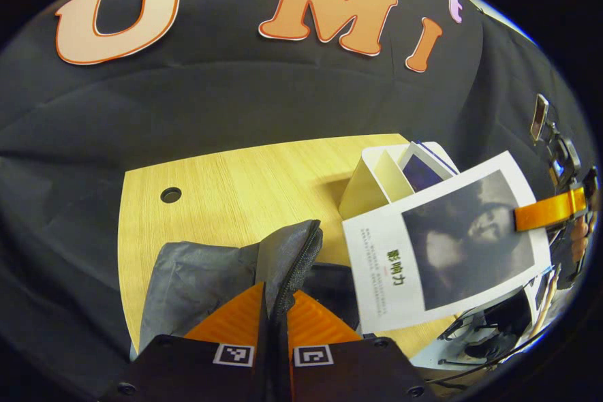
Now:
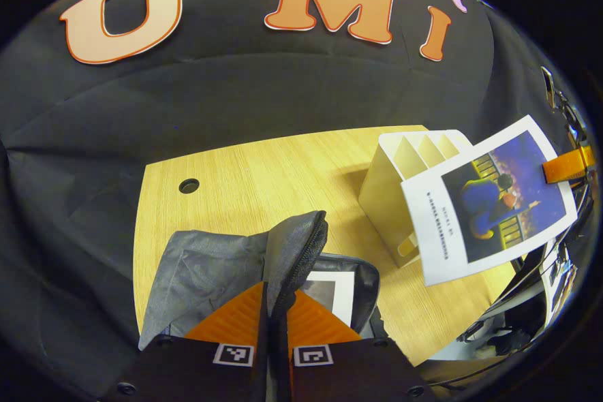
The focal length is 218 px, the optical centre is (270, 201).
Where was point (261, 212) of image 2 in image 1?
[245, 223]
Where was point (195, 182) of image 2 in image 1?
[177, 191]
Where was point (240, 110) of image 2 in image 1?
[224, 118]
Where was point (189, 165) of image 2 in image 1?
[170, 173]
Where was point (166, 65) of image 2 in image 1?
[153, 69]
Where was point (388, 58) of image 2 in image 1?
[374, 70]
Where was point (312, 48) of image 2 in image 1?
[301, 58]
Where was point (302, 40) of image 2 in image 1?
[293, 50]
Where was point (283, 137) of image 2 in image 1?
[263, 145]
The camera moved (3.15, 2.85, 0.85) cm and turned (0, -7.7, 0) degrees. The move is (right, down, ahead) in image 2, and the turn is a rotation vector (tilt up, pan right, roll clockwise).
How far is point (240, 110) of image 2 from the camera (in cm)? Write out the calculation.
In image 1: (224, 118)
Lens distortion: too large to triangulate
Depth by eye ≈ 55.0 cm
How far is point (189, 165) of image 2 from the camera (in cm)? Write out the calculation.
In image 1: (170, 173)
Lens distortion: too large to triangulate
Depth by eye ≈ 62.6 cm
